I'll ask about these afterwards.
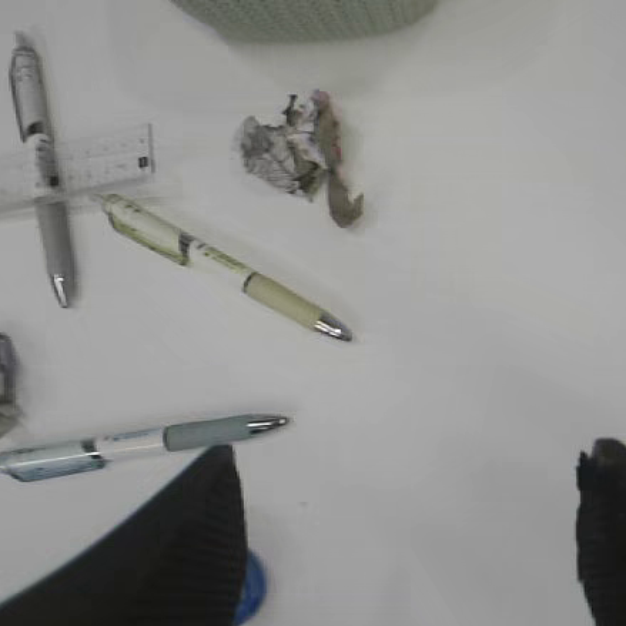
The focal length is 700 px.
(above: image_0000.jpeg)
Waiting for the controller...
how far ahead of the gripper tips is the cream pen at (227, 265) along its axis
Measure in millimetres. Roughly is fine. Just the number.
208
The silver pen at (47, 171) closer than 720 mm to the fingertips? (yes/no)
Yes
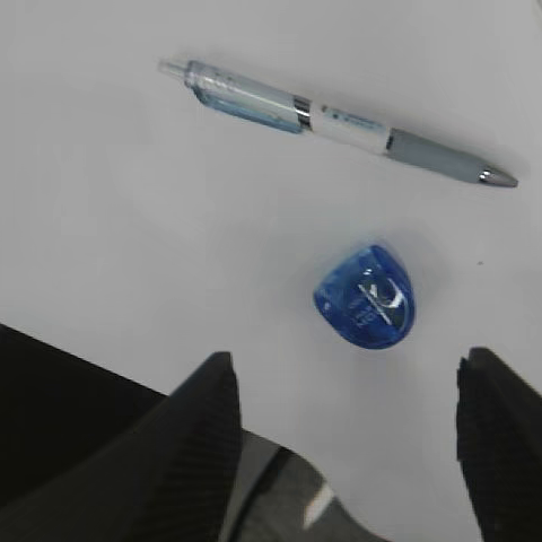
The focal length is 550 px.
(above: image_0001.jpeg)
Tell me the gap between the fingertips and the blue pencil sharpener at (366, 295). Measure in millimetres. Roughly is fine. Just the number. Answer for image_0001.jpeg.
109
